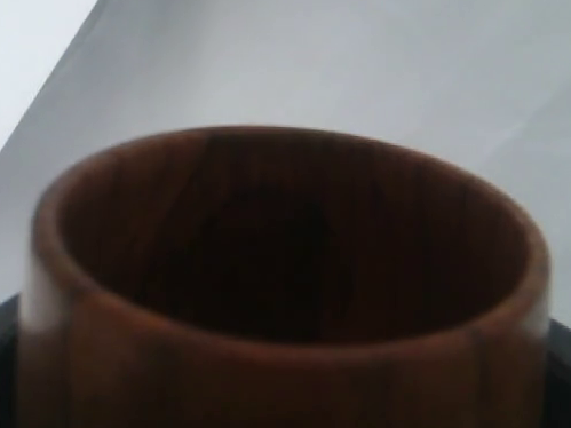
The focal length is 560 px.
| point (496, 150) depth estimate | 12.3 in |
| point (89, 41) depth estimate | 14.9 in |
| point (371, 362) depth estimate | 2.4 in |
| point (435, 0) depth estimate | 12.2 in |
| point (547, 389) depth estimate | 3.3 in |
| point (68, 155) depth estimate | 15.6 in |
